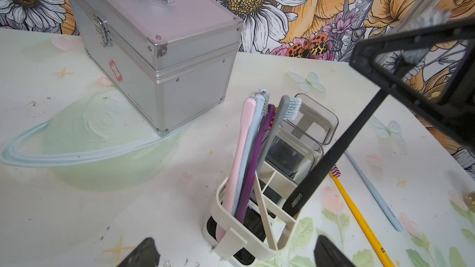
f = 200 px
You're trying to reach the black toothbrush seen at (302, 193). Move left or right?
right

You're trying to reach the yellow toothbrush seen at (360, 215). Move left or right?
right

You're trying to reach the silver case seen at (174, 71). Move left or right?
left

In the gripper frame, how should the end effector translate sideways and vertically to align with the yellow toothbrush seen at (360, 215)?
8.4 in to the right / 7.0 in down

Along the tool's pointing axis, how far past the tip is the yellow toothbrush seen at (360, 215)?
around 7.2 in

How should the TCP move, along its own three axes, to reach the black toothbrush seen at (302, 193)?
2.4 in to the right / 1.4 in down / 3.1 in forward

